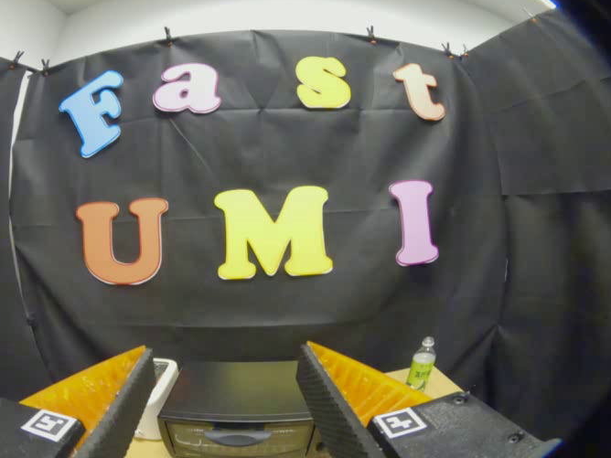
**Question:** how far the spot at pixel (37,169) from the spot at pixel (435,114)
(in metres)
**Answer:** It's about 1.464 m.

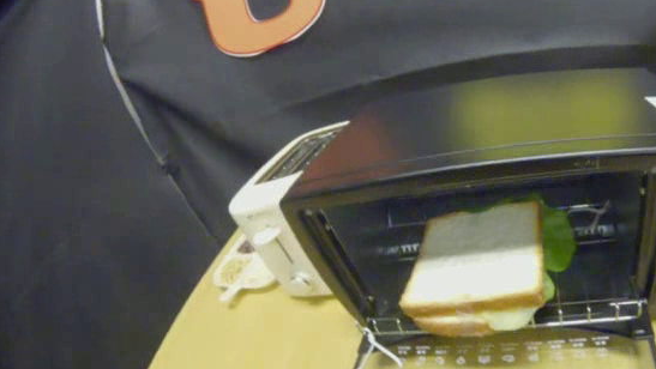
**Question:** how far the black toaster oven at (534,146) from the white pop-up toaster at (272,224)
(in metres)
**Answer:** It's about 0.270 m.

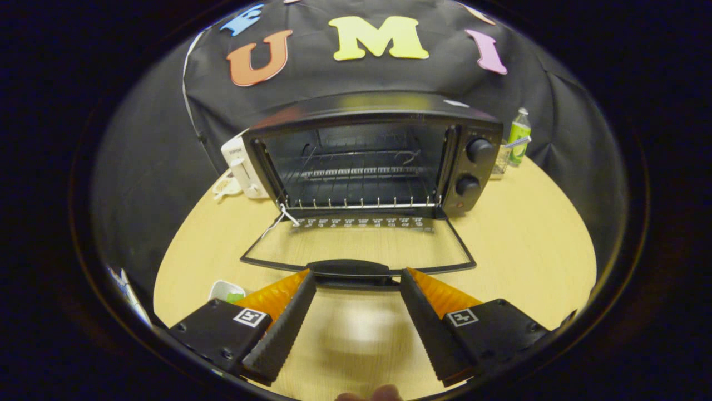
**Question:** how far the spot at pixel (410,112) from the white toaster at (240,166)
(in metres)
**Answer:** It's about 0.316 m.

